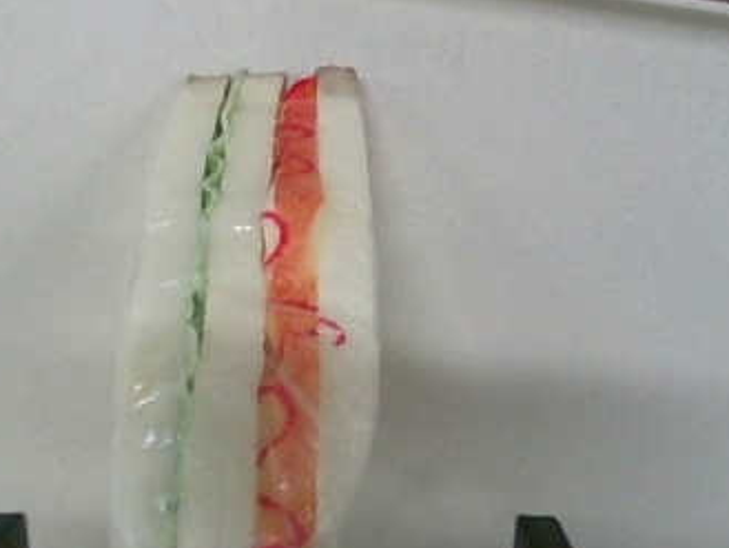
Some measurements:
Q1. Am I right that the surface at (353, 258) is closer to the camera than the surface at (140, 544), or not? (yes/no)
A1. No

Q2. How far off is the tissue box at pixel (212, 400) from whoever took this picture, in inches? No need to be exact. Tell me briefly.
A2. There isn't a tissue box in this view.

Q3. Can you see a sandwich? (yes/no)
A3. Yes

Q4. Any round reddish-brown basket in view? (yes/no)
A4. No

